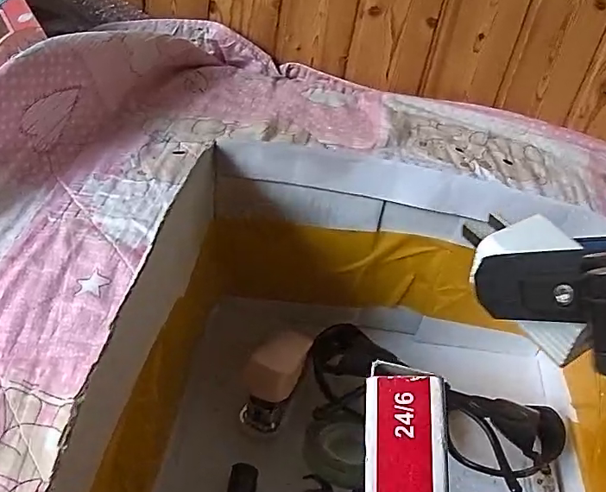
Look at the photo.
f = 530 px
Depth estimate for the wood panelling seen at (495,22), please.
54.8 cm
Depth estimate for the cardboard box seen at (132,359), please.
18.4 cm
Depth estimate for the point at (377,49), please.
60.8 cm
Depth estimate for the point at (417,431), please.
8.8 cm
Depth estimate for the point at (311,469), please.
25.0 cm
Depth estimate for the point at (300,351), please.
27.5 cm
